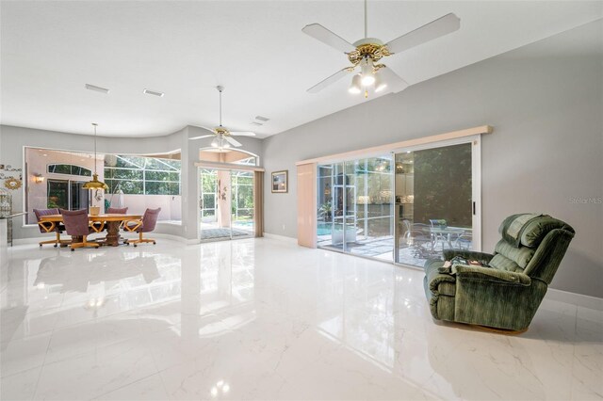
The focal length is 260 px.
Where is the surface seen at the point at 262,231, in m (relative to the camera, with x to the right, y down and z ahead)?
(-1.22, 0.96, 8.19)

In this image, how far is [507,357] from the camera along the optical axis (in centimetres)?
206

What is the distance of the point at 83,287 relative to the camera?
11.8 ft

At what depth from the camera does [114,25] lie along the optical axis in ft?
9.39

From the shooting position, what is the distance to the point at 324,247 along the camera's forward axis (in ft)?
20.8

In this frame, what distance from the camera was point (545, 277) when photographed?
7.64 feet

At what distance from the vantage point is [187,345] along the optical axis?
221cm

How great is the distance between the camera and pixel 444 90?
407 cm

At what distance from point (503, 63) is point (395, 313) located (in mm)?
3532

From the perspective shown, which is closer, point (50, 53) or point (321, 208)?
point (50, 53)

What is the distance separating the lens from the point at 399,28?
2.93 meters

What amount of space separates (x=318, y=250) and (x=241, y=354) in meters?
4.12

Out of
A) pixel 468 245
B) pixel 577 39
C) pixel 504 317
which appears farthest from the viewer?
pixel 468 245

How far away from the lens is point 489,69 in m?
3.60

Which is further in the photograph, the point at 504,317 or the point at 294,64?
the point at 294,64

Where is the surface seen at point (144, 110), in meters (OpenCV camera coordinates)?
(-3.34, -1.91, 5.58)

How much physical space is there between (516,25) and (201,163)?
654 centimetres

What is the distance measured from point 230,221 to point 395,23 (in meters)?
6.41

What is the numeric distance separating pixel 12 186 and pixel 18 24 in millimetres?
5859

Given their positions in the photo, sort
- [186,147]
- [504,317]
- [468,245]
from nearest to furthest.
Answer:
[504,317] < [468,245] < [186,147]

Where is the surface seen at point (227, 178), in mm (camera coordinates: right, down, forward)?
(-2360, -707, 8367)

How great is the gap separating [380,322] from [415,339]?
385 millimetres

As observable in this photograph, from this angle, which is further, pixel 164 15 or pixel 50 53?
pixel 50 53
